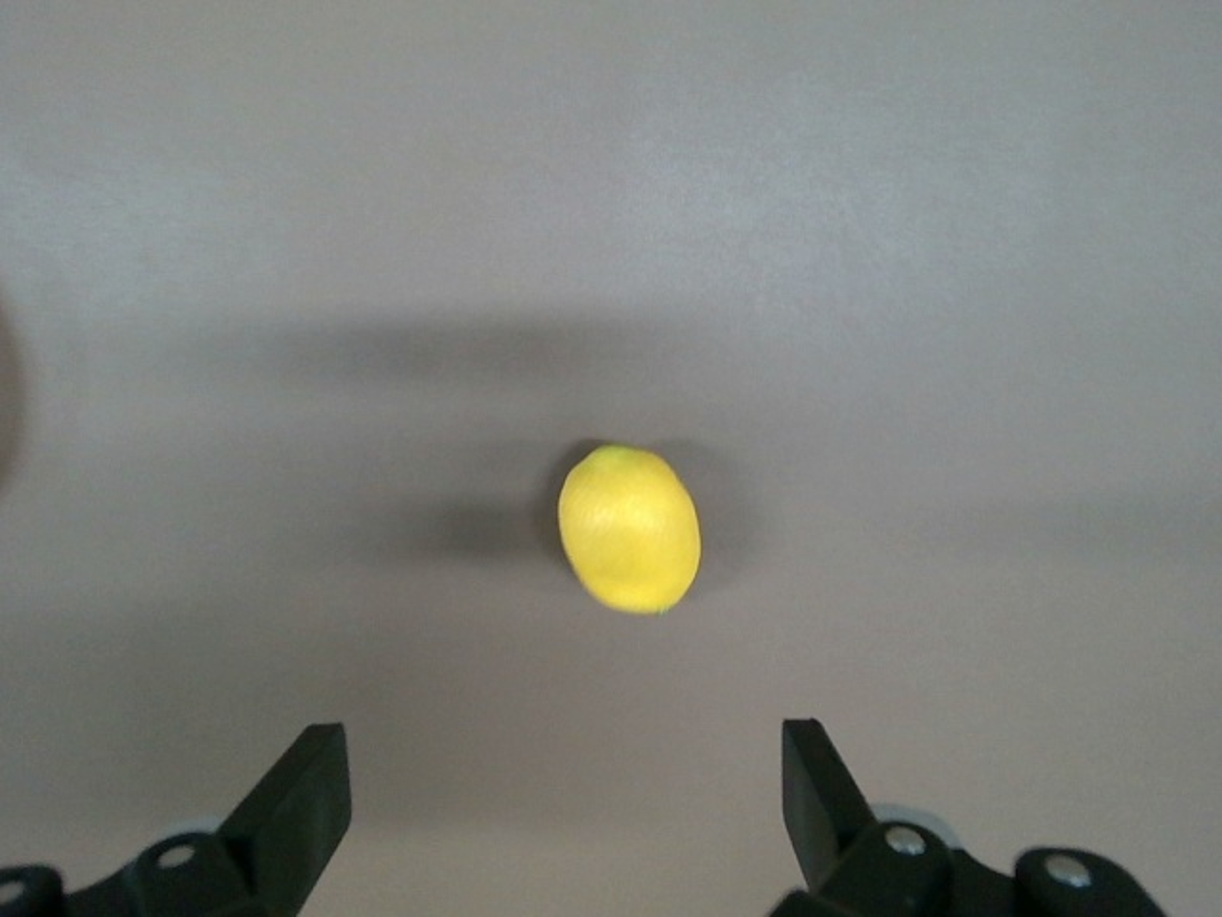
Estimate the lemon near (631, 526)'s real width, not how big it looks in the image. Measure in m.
~0.061m

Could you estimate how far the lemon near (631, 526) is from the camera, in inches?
~12.3in

